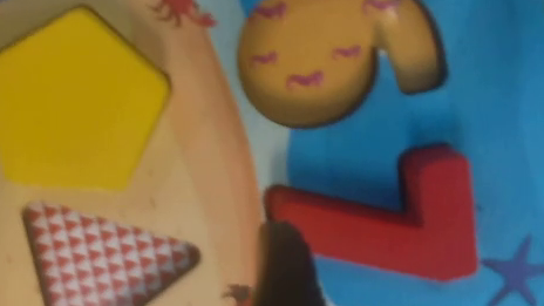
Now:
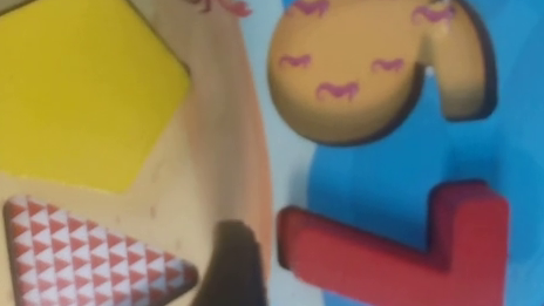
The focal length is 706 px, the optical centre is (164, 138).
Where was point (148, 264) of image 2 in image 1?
[155, 250]
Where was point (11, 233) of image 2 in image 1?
[32, 236]
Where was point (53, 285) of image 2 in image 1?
[74, 277]
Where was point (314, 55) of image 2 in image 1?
[280, 52]
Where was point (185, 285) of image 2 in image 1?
[190, 264]
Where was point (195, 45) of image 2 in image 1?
[171, 56]
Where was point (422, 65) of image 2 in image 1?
[376, 48]
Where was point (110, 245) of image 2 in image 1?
[120, 237]
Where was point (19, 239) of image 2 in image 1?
[40, 240]
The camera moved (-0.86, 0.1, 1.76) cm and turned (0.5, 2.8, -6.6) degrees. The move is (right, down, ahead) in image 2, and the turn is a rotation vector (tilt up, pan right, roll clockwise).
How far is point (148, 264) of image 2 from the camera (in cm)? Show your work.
Match in image 1: (155, 250)
Lens distortion: small
Without the rotation = (155, 250) rotated by (-0.5, -2.8, 6.6) degrees = (107, 253)
Shift in x = 107 − 148 = -41 px
Pixels from centre = 107 − 164 = -57 px
Depth = (focal length × move right − pixels from centre × move ahead) ÷ shift = (706 × (-0.86) − (-57) × 1.76) ÷ (-41) = (-607.16 − (-100.32)) ÷ (-41) = -506.84 ÷ (-41) = 12.4 cm
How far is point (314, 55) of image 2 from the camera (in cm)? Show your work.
Match in image 1: (280, 52)
Lens distortion: small
Without the rotation = (280, 52) rotated by (-0.5, -2.8, 6.6) degrees = (253, 71)
Shift in x = 253 − 314 = -61 px
Pixels from centre = 253 − 164 = 89 px
Depth = (focal length × move right − pixels from centre × move ahead) ÷ shift = (706 × (-0.86) − 89 × 1.76) ÷ (-61) = (-607.16 − 156.64) ÷ (-61) = -763.8 ÷ (-61) = 12.5 cm
